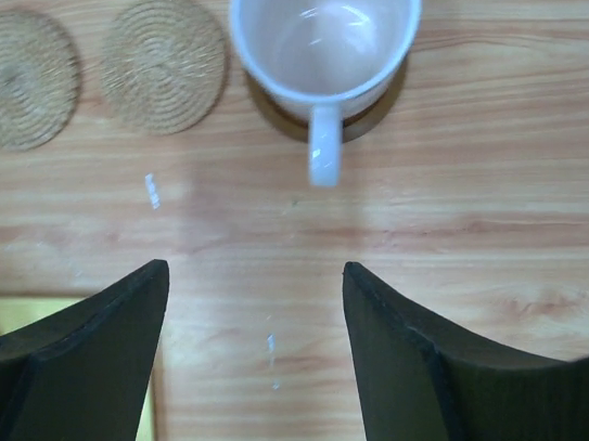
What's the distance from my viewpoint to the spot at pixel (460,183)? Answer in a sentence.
The depth of the spot at pixel (460,183) is 0.29 m.

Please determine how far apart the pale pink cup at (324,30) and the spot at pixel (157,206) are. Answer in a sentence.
As the crow flies, the pale pink cup at (324,30) to the spot at pixel (157,206) is 0.17 m.

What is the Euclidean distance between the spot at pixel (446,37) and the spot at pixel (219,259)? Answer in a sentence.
distance from the spot at pixel (446,37) to the spot at pixel (219,259) is roughly 0.22 m

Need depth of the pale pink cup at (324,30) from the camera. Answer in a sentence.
The distance from the camera to the pale pink cup at (324,30) comes out to 0.28 m.

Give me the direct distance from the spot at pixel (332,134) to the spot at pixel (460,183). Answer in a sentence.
The vector from the spot at pixel (332,134) to the spot at pixel (460,183) has a length of 0.12 m.

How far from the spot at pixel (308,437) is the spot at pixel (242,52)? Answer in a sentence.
The actual distance between the spot at pixel (242,52) and the spot at pixel (308,437) is close to 0.27 m.

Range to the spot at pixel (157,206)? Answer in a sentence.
The estimated depth of the spot at pixel (157,206) from the camera is 0.31 m.

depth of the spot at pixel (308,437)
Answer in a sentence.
The z-distance from the camera to the spot at pixel (308,437) is 0.31 m.

